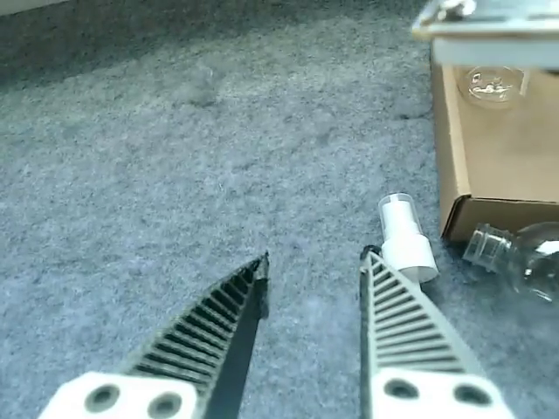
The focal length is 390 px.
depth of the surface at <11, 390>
~19.9 cm
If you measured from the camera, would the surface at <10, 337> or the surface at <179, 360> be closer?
The surface at <179, 360>
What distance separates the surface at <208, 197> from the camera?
~23.7 cm
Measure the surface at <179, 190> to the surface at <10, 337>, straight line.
~12.1 cm
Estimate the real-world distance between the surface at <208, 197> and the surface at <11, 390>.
~14.1 cm
